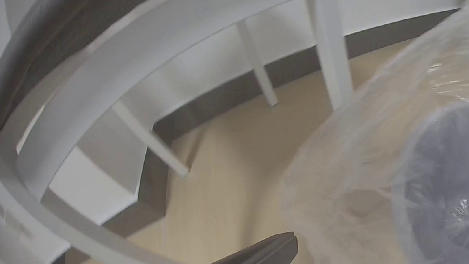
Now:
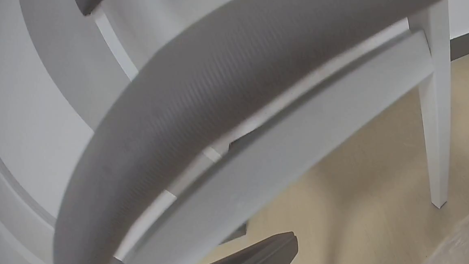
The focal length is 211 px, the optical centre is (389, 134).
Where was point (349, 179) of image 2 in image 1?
[269, 154]
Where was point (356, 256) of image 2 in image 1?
[272, 231]
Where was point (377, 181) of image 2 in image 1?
[298, 154]
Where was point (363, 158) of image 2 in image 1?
[285, 133]
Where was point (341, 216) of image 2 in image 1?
[259, 191]
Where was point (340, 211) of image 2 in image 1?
[258, 186]
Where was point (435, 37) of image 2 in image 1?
out of view
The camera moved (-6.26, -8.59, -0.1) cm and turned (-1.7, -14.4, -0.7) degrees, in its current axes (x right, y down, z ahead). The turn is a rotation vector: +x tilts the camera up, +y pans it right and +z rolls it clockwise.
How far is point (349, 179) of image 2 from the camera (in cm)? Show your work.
Same point in image 1: (269, 154)
Lens distortion: too large to triangulate
Depth by eye ≈ 53.7 cm
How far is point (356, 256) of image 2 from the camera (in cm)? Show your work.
Same point in image 1: (272, 231)
Lens distortion: too large to triangulate
Depth by eye ≈ 41.0 cm
